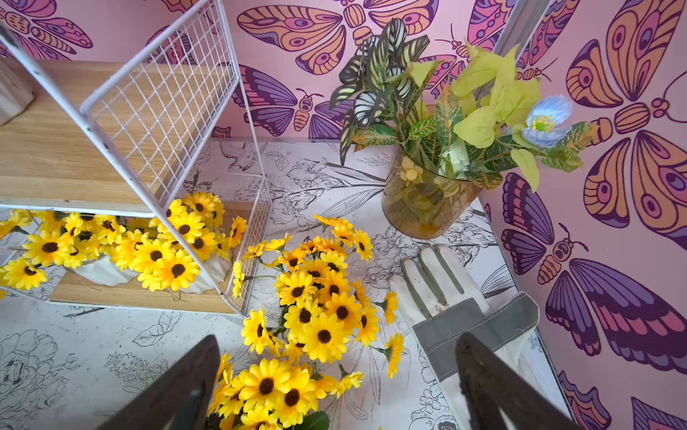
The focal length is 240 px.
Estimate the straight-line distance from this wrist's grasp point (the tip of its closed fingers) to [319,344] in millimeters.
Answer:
131

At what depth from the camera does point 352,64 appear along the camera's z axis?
0.34m

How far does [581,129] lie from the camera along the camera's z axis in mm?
273

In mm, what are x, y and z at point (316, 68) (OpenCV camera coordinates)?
(-44, -275, 500)

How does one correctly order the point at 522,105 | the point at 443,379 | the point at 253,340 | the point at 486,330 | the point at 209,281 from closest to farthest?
the point at 253,340 → the point at 209,281 → the point at 522,105 → the point at 443,379 → the point at 486,330

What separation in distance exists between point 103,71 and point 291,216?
1.011ft

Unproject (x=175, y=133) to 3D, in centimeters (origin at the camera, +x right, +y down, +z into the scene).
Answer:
(-13.7, -6.1, 20.5)

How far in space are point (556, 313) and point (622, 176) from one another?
0.683ft

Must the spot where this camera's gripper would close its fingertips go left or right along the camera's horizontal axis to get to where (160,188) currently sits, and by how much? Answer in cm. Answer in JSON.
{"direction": "left", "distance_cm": 13.0}

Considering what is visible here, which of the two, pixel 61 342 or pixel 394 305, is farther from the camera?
pixel 61 342

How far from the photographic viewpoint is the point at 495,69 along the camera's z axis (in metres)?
0.31

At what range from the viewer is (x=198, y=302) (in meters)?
0.37

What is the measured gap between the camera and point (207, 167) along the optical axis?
0.53 meters

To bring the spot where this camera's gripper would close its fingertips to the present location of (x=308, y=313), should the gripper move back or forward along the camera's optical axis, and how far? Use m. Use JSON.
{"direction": "forward", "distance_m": 0.135}

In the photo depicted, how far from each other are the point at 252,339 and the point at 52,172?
0.656 feet

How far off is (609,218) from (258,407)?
1.483 ft

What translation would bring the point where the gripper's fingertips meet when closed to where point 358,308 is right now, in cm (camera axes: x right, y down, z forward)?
(2.0, 3.7, 13.6)

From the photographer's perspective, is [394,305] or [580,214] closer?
[394,305]

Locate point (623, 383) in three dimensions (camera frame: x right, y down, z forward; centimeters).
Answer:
(35.1, 19.7, 29.5)

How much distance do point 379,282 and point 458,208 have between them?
0.17 meters

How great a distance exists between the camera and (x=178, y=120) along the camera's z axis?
21.3 centimetres

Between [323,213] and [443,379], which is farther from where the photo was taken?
[323,213]

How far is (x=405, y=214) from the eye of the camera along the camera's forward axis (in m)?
0.43

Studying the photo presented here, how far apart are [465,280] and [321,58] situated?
1.552 feet

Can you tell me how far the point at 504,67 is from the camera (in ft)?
0.89

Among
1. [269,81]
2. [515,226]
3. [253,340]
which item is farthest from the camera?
[269,81]

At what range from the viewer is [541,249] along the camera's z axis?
1.337 feet
